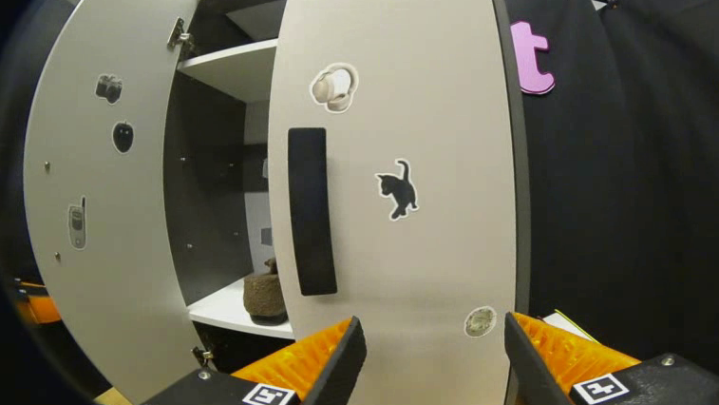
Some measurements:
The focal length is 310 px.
[request] Between the brown shoe seen at <263, 295> and the point at <223, 132>, how much farther out is the latter?
[reply] 18.4 centimeters
[request] is the point at <288, 86> further away than 10 centimeters from cam
[reply] yes
[request] what is distance of the black handle seen at <312, 211> to the camera
[reply] 24.9 centimeters
[request] camera to the point at <532, 89> distance pls
[reply] 63.2 centimeters
[request] Depth estimate for the point at <223, 130>, please.
[reply] 57.1 centimeters
